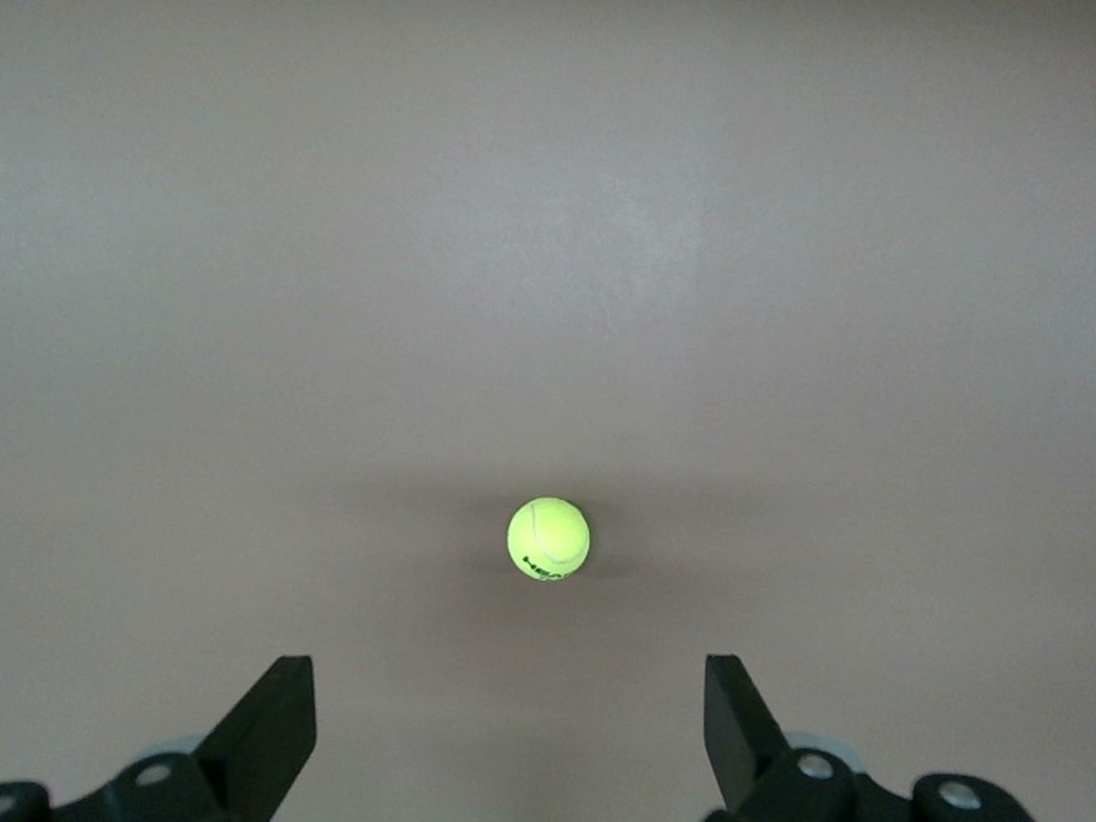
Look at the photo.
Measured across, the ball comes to 2.6in.
